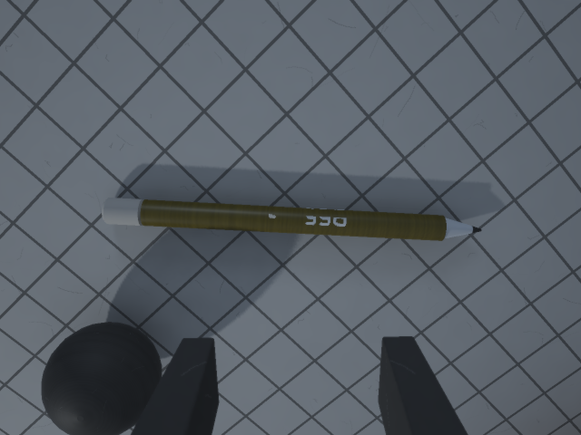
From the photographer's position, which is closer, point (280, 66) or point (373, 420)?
point (280, 66)

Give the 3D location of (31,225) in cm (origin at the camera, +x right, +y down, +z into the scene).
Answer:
(-10.2, 0.3, 18.2)

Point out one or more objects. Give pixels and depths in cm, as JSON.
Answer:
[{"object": "ball", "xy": [100, 379], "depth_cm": 15.9}, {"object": "pen", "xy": [281, 219], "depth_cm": 17.1}]

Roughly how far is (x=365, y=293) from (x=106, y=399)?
10.5 cm

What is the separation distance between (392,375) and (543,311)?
0.152m

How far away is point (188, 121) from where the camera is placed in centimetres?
17.0

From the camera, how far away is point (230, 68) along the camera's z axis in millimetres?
164

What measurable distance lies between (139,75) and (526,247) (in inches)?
6.51

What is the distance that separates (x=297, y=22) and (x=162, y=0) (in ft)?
0.153

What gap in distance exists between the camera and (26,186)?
0.580 feet

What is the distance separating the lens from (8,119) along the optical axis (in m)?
0.169

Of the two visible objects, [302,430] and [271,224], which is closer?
[271,224]

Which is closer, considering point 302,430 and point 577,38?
point 577,38

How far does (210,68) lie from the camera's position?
0.164 meters

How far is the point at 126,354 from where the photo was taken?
16.6 cm

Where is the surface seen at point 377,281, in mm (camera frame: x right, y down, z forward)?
(36, 27, 189)

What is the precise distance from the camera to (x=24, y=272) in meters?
0.188

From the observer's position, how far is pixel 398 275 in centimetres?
18.9
